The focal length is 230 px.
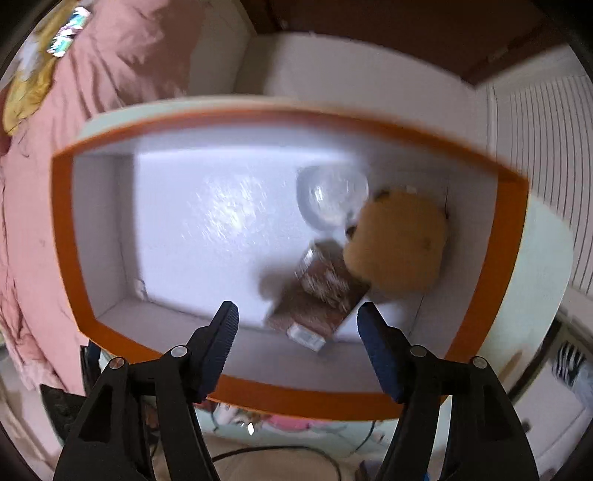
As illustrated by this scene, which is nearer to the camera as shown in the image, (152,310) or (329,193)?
(329,193)

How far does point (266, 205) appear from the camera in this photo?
12.5 centimetres

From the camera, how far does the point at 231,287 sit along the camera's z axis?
0.142 m

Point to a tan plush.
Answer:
(401, 244)

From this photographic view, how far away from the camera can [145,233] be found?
0.141 metres

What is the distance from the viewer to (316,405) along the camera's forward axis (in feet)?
0.331

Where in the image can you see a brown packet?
(318, 291)

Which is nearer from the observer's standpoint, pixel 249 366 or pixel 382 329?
pixel 382 329

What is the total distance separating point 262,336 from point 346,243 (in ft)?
0.276

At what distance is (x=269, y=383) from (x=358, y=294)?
7.3 cm

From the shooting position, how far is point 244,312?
14.5cm

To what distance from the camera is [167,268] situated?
0.145 meters

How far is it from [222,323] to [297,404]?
6.2 cm

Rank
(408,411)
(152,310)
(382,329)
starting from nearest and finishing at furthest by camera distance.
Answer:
(408,411) < (382,329) < (152,310)

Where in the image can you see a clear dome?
(331,195)

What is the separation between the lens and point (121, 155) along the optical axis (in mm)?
125

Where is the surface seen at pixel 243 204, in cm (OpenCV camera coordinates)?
(-2.9, -2.5, 12.6)

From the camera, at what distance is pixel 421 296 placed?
0.129 metres

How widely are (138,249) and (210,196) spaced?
7.9 cm

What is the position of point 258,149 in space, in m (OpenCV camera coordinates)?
(-0.020, -0.054, 0.115)
